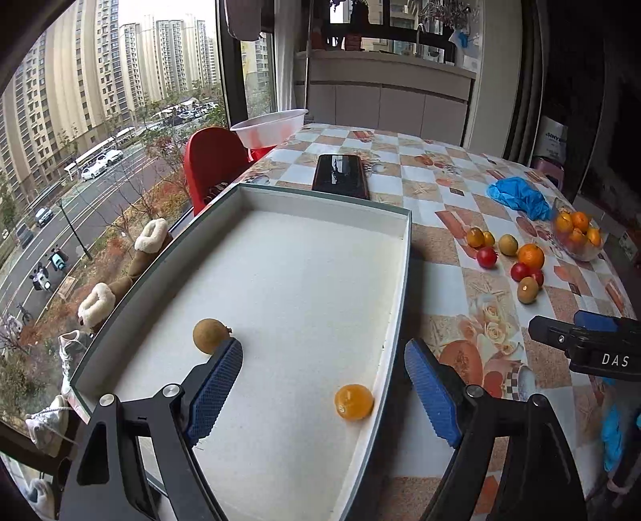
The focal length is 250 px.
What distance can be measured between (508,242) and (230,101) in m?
1.387

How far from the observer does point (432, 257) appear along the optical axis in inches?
9.74

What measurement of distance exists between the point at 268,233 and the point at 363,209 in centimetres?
10.7

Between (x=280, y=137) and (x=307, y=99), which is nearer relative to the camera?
(x=280, y=137)

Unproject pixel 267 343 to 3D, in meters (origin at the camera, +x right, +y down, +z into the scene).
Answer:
(-0.041, 0.054, 0.178)

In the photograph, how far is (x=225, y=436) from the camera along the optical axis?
127 millimetres

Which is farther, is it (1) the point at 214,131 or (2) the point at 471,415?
(1) the point at 214,131

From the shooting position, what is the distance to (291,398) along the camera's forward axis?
149 mm

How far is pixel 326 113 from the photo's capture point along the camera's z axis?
1.437 metres

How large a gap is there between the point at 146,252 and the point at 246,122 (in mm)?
875

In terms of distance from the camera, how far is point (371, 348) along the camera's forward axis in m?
0.175

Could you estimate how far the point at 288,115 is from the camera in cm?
114.8

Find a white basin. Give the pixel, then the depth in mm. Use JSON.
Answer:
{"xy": [271, 128], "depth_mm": 961}

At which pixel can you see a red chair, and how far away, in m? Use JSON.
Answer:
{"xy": [212, 164], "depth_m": 0.824}

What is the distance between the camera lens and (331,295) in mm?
209

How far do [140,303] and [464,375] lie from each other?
28.1cm

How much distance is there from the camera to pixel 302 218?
0.286 m

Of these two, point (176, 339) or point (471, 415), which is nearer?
point (471, 415)

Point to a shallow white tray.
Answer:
(404, 257)

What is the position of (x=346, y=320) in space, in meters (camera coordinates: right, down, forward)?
(0.019, 0.039, 0.192)

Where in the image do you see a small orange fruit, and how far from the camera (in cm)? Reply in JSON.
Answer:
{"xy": [353, 402], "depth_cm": 13.0}

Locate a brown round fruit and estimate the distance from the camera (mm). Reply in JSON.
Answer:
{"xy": [209, 335], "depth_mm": 154}
